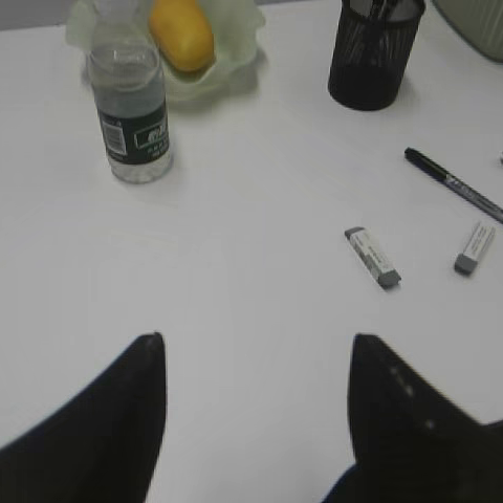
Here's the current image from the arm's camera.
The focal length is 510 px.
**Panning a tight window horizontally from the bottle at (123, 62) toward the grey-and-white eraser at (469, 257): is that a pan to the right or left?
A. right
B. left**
A. right

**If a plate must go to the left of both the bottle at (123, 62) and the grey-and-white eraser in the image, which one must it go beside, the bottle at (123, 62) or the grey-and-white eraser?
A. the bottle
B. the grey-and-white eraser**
A. the bottle

